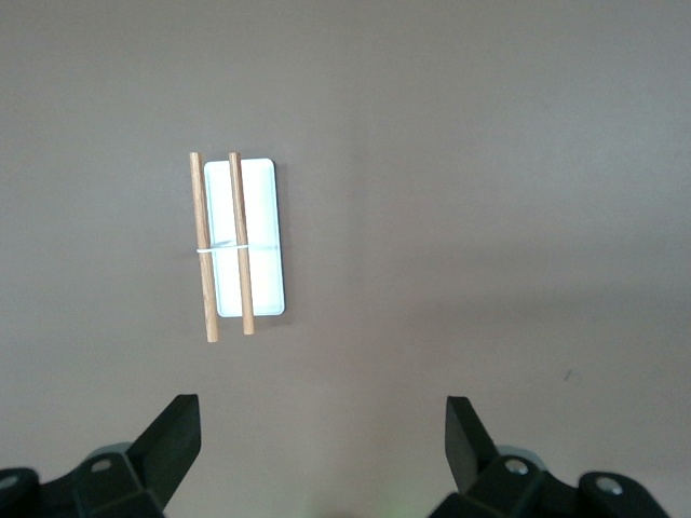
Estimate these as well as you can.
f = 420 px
> How far away does the rack @ (x=241, y=243) sit from the point where this was shot?
22.0 inches
> Estimate depth: point (x=418, y=365).
26.4 inches
> Less than 20 inches between the lens and point (x=637, y=46)?
nope
